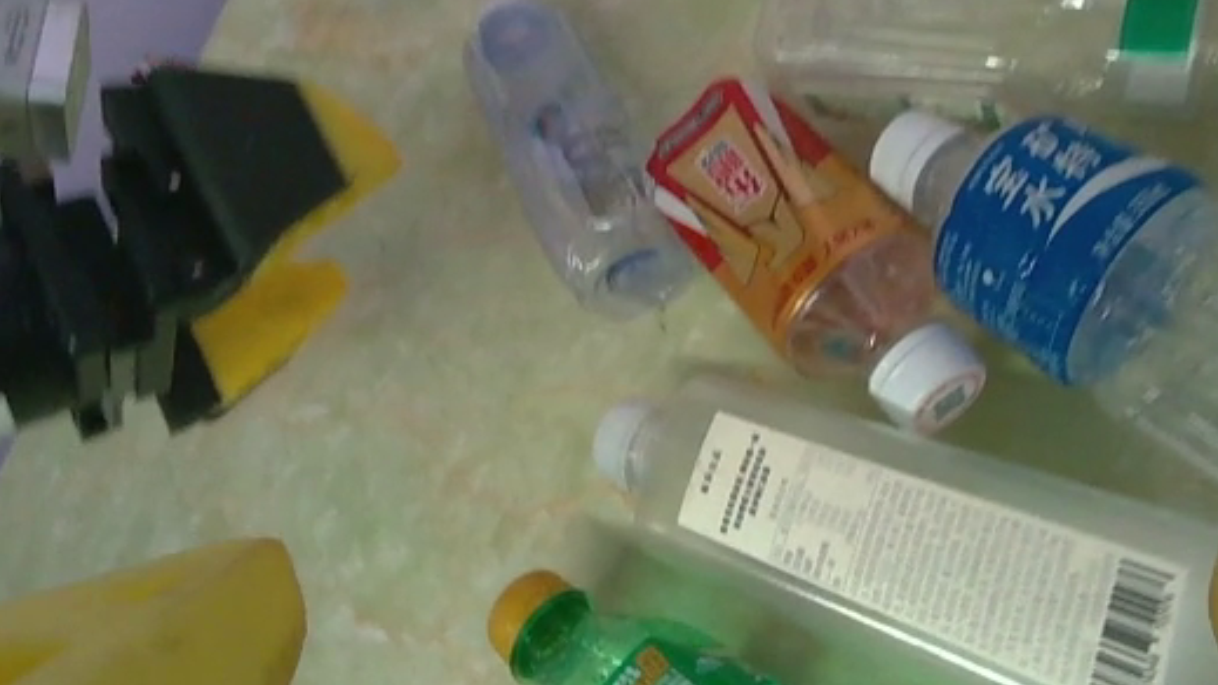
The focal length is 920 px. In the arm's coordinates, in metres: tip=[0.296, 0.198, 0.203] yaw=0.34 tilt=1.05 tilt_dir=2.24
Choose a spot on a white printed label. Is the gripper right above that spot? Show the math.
White printed label: at (1045, 601)
Spot straight below the gripper: (1068, 657)
Offset right in the image ~ -0.003 m
Offset up in the image ~ 0.012 m
Image right, in the arm's axes = (cos(yaw), sin(yaw)) = (cos(0.34), sin(0.34)) = (0.943, 0.333)
Image up, in the arm's axes = (-sin(yaw), cos(yaw)) = (-0.333, 0.943)
Move = offset right * image right + offset up * image up = -0.003 * (0.943, 0.333) + 0.012 * (-0.333, 0.943) = (-0.007, 0.010) m
Target = tip + move = (0.296, 0.198) + (-0.007, 0.010) = (0.289, 0.208) m
Length of the move = sqrt((-0.007)**2 + 0.010**2) = 0.012 m
Lined up (within 0.02 m)? 0.012 < 0.02, so yes
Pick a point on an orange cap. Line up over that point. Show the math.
Orange cap: at (533, 589)
Spot straight below the gripper: (1068, 657)
Offset right in the image ~ -0.166 m
Offset up in the image ~ 0.030 m
Image right, in the arm's axes = (cos(yaw), sin(yaw)) = (cos(0.34), sin(0.34)) = (0.943, 0.333)
Image up, in the arm's axes = (-sin(yaw), cos(yaw)) = (-0.333, 0.943)
Move = offset right * image right + offset up * image up = -0.166 * (0.943, 0.333) + 0.030 * (-0.333, 0.943) = (-0.167, -0.027) m
Target = tip + move = (0.296, 0.198) + (-0.167, -0.027) = (0.129, 0.171) m
Length of the move = sqrt((-0.167)**2 + (-0.027)**2) = 0.169 m
Lined up before moving (within 0.02 m)? 0.169 >= 0.02, so no
